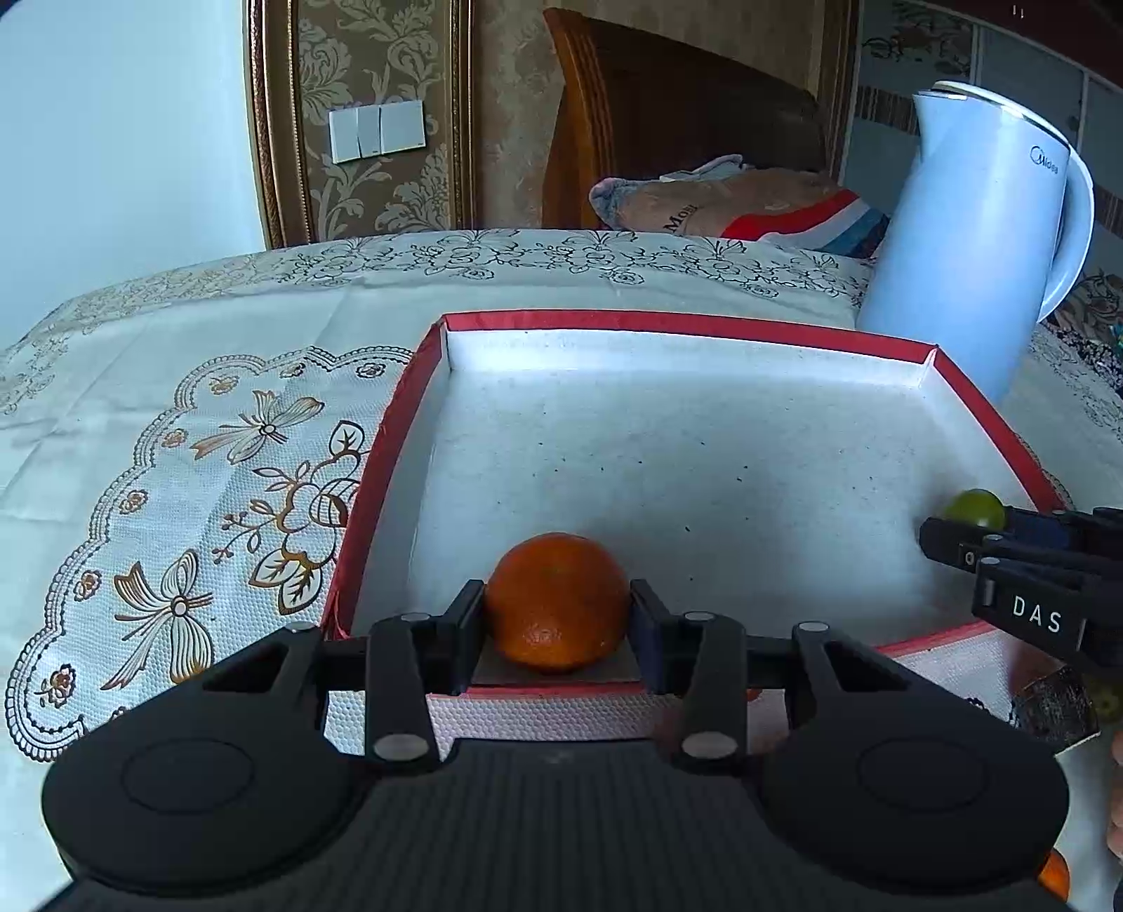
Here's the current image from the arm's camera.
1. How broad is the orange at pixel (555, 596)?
around 0.038 meters
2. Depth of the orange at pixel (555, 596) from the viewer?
around 0.130 meters
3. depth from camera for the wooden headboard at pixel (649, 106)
around 1.030 meters
